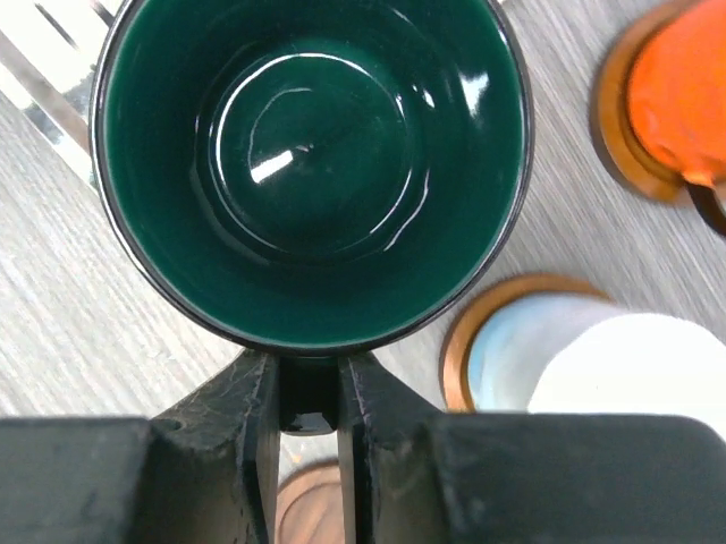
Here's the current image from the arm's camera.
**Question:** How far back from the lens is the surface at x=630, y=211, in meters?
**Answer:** Looks like 0.28 meters.

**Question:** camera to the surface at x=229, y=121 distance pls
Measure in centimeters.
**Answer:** 13 centimeters.

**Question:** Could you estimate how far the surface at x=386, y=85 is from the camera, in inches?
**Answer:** The surface at x=386, y=85 sits about 5 inches away.

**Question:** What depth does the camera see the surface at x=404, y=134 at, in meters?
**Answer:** The surface at x=404, y=134 sits about 0.13 meters away.

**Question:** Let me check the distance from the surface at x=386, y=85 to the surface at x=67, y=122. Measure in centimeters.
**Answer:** About 20 centimeters, straight-line.

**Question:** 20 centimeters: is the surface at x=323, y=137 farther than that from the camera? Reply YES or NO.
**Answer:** NO

